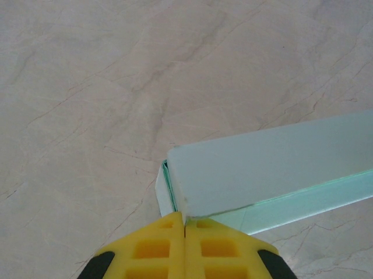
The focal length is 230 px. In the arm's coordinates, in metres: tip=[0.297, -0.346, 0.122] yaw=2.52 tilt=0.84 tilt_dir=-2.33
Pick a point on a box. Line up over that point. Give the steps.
Box: pixel (274, 168)
Spot straight below the gripper: (165, 228)
Gap right in the image ≈ 0.034 m
Gap up in the image ≈ 0.022 m
Image right, in the arm's axes = (cos(yaw), sin(yaw)) = (cos(2.52), sin(2.52)) = (-0.813, 0.582)
Image up, in the arm's axes = (-sin(yaw), cos(yaw)) = (-0.582, -0.813)
Move = gap right × image right + gap up × image up = 0.034 × (-0.813, 0.582) + 0.022 × (-0.582, -0.813) = (-0.040, 0.002) m
Target = tip + move = (0.297, -0.346) + (-0.040, 0.002) = (0.257, -0.344) m
Length of the move = √((-0.040)² + 0.002²) = 0.040 m
Lined up already (within 0.02 m)? 0.040 ≥ 0.02, so no
